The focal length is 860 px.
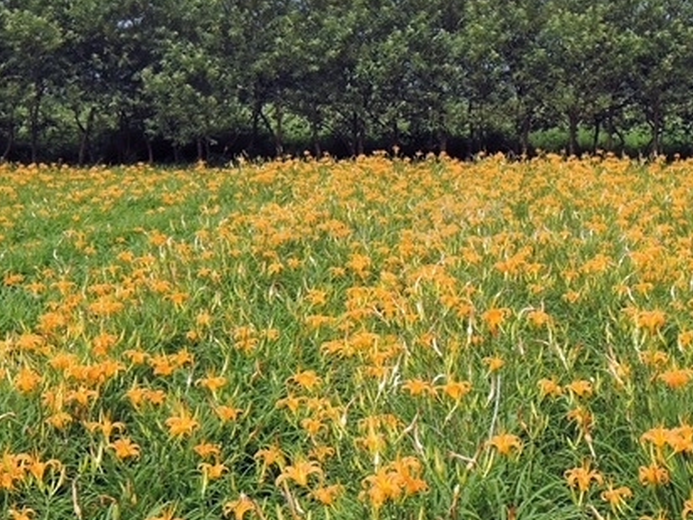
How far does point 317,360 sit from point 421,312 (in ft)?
2.04

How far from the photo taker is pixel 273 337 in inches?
192

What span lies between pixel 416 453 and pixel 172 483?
991mm

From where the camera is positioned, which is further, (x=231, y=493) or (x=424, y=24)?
(x=424, y=24)

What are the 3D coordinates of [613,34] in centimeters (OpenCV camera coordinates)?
(621, -524, 1901)

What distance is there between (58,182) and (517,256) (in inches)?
431

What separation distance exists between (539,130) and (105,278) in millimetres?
18405

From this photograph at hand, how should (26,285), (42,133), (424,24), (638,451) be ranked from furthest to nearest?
(42,133) → (424,24) → (26,285) → (638,451)

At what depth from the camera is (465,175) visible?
1093 centimetres

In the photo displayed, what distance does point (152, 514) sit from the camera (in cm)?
311

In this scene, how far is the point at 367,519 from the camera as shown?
2.93m

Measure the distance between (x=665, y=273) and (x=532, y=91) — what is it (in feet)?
52.2

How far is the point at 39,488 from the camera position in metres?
3.45

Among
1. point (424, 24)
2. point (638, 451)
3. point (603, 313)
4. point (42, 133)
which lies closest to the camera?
point (638, 451)

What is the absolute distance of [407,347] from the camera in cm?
435

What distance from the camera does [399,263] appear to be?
6.35 m

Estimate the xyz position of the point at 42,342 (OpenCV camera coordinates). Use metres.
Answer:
(-1.53, 0.41, 4.76)

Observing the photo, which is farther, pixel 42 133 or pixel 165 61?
pixel 42 133

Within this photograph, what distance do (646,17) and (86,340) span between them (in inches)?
737

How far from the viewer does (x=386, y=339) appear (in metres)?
4.55

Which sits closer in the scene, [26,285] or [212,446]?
[212,446]

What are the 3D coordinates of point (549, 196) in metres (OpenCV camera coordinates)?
(2.12, -0.66, 8.71)

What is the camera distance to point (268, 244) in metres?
7.13
